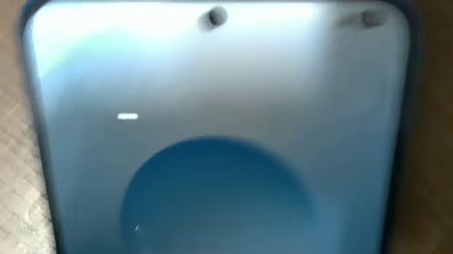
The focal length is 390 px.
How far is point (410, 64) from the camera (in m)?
0.083
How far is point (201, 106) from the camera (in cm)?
8.4
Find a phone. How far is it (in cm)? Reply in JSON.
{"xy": [222, 94], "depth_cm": 8.3}
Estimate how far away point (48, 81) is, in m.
0.083
